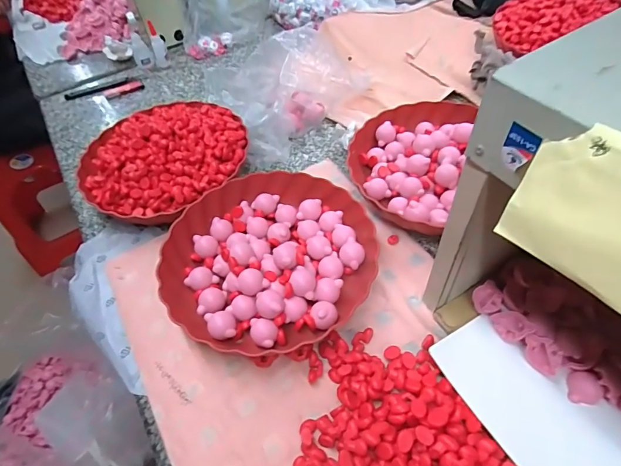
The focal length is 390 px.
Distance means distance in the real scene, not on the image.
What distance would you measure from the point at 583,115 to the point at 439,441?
26.7 cm

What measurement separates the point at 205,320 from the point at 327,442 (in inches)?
6.72

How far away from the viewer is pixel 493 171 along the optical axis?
253 millimetres

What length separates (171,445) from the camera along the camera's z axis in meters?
0.368

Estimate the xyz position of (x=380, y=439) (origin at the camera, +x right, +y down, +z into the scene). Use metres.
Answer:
(0.060, 0.177, 0.332)

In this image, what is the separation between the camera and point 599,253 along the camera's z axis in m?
0.195

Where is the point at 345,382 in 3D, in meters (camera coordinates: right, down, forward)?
(0.034, 0.146, 0.378)

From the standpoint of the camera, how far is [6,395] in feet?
3.310

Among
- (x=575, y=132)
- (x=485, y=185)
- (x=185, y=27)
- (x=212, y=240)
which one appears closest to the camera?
(x=575, y=132)

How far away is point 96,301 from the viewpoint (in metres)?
0.466

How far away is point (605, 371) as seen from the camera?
34.3cm

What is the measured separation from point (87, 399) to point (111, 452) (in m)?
0.133

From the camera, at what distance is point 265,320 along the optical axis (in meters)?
0.406

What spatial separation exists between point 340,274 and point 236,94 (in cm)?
36.9

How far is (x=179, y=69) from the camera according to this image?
793 millimetres

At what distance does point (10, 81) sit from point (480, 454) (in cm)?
130.9

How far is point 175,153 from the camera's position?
529 millimetres

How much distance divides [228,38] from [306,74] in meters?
0.348

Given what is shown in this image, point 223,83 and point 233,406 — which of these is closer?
point 233,406

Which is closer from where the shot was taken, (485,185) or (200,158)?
(485,185)

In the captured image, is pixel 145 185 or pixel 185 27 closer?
pixel 145 185

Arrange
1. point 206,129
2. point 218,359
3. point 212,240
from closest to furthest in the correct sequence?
point 218,359
point 212,240
point 206,129

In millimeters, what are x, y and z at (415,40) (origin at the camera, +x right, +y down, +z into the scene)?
(211, -388, 779)
